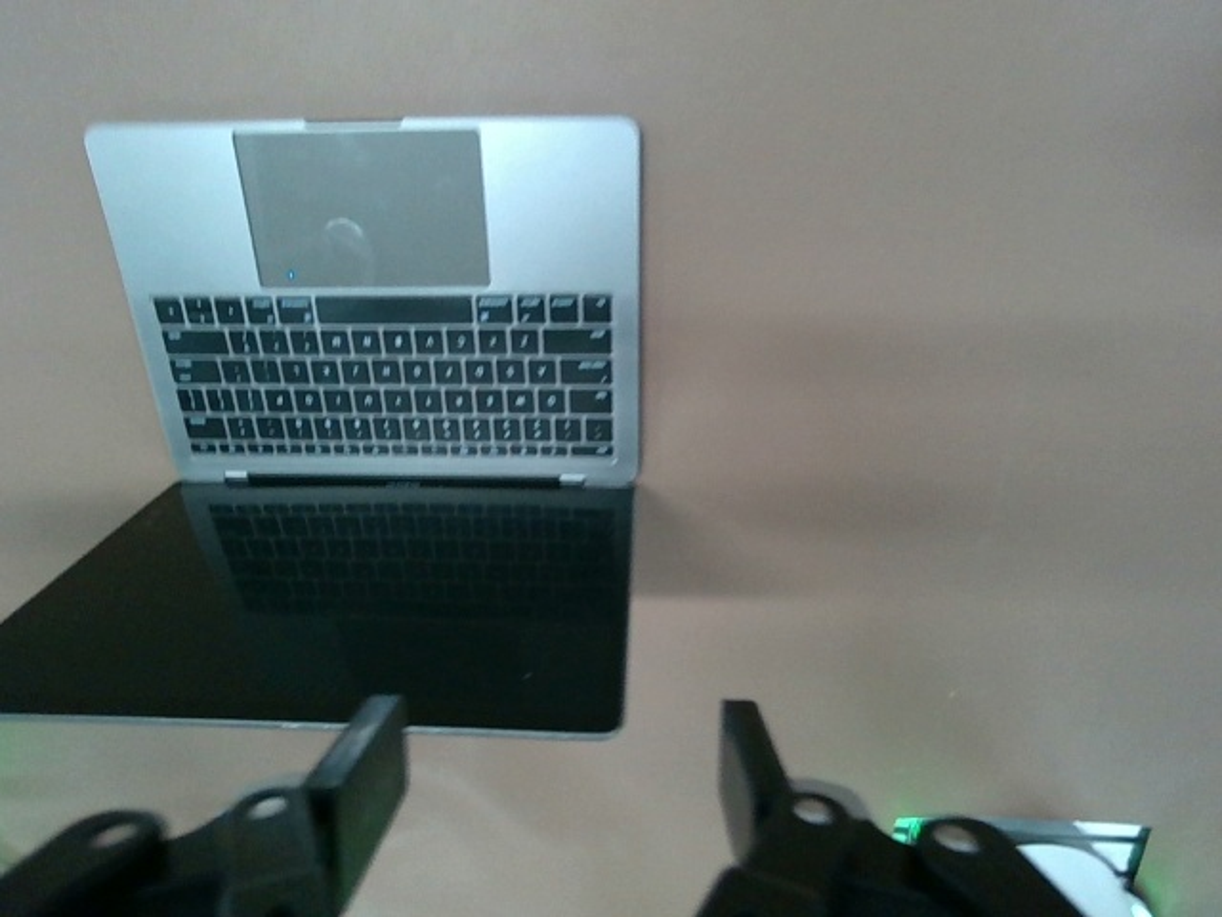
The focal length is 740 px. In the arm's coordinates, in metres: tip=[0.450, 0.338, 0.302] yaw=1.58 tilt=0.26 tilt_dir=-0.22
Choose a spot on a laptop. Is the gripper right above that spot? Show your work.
Laptop: pixel (388, 314)
Where the gripper would land: (622, 378)
Error right in the image ≈ -0.137 m
Error up in the image ≈ 0.039 m
Image right, in the arm's axes = (cos(yaw), sin(yaw)) = (cos(1.58), sin(1.58)) = (-0.009, 1.000)
Image up, in the arm's axes = (-sin(yaw), cos(yaw)) = (-1.000, -0.009)
Move = error right · image right + error up · image up = -0.137 · (-0.009, 1.000) + 0.039 · (-1.000, -0.009) = (-0.038, -0.137) m
Target = tip + move = (0.450, 0.338) + (-0.038, -0.137) = (0.412, 0.201) m
Length of the move = √((-0.038)² + (-0.137)²) = 0.142 m
Lined up (within 0.02 m)? 0.142 ≥ 0.02, so no
